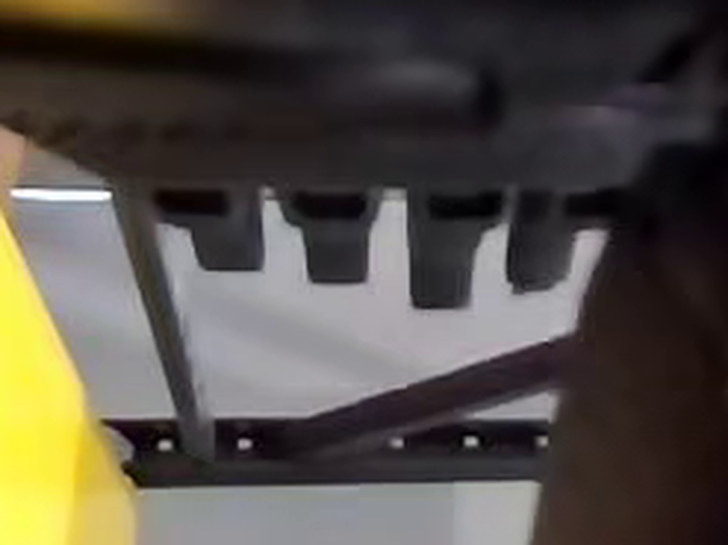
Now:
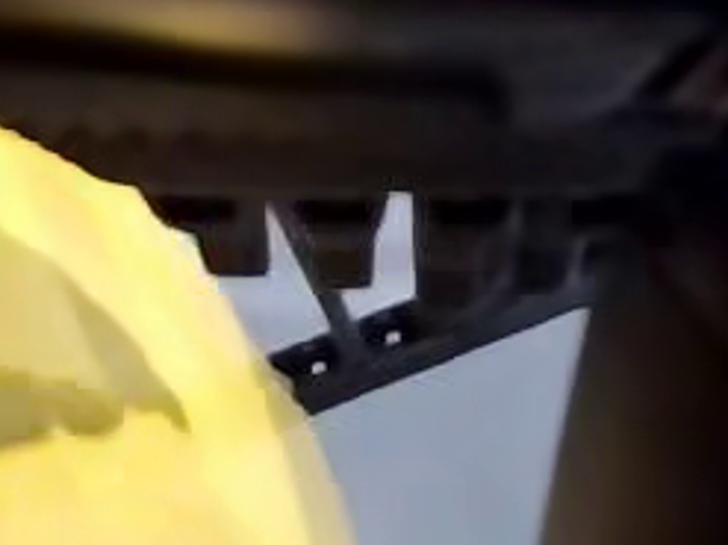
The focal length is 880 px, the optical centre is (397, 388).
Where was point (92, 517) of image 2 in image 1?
out of view
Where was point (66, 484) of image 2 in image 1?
out of view
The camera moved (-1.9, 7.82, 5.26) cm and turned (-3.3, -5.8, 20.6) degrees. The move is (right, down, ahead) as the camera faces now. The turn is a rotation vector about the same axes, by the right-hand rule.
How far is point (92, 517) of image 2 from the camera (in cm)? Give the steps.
In image 1: out of view, so can't triangulate
Depth ≈ 15.6 cm
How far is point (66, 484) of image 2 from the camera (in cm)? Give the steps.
In image 1: out of view, so can't triangulate
Depth ≈ 15.0 cm
